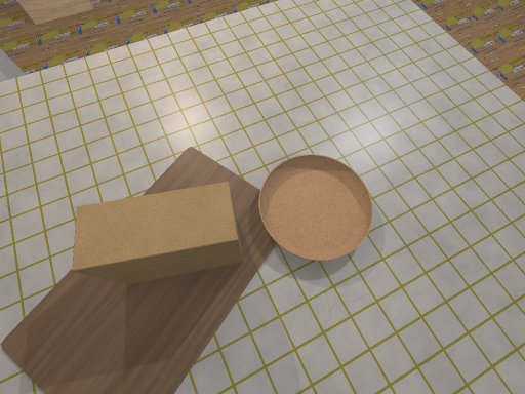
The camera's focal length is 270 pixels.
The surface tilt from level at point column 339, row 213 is 0 deg.
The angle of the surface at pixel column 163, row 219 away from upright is 90 deg.
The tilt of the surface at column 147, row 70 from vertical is 90 deg.
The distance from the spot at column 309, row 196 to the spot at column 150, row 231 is 23.3 cm.
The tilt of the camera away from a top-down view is 24 deg.
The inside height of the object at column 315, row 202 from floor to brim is 1.8 cm.
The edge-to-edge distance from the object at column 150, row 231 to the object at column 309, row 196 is 3.4 cm.
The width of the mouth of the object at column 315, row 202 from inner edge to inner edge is 15.8 cm.
